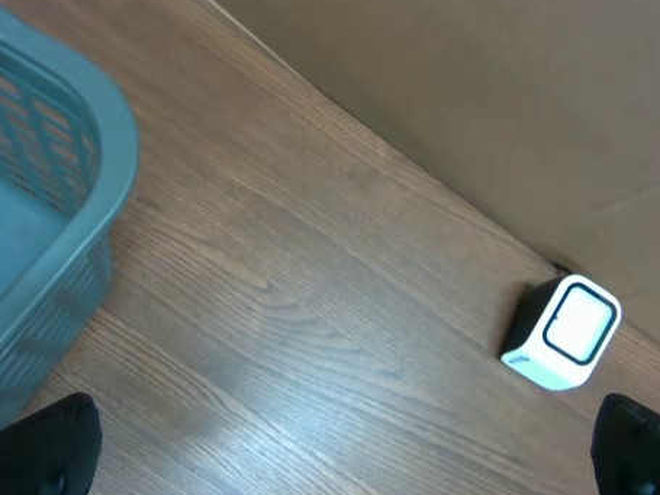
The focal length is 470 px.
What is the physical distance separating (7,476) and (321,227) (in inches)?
20.18

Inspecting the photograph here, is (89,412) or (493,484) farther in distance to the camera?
(493,484)

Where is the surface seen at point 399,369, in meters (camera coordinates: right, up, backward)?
(0.082, -0.144, -0.552)

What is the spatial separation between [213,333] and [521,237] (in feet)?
1.413

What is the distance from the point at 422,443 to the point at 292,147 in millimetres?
390

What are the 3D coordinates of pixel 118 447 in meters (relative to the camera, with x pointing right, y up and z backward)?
(-0.205, -0.194, -0.454)

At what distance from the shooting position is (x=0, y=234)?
48.0 cm

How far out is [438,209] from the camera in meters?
0.632

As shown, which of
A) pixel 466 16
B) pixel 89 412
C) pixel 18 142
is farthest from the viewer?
pixel 466 16

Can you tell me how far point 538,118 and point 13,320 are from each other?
0.492m

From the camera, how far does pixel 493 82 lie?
49.4cm

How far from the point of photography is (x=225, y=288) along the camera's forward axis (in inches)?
20.77

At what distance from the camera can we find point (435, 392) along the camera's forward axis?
0.555 m

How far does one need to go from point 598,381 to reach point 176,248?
567mm

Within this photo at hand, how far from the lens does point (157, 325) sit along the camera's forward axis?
0.497 metres

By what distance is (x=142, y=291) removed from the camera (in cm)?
50.4

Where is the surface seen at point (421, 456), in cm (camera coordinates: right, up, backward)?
(10.4, -23.7, -52.8)

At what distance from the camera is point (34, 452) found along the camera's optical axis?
77mm

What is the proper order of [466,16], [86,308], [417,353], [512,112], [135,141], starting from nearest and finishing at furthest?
[135,141] → [86,308] → [466,16] → [512,112] → [417,353]

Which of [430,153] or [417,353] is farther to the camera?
[430,153]

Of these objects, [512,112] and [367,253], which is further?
[367,253]

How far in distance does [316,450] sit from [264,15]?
20.79 inches

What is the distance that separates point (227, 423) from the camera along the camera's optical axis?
1.595ft
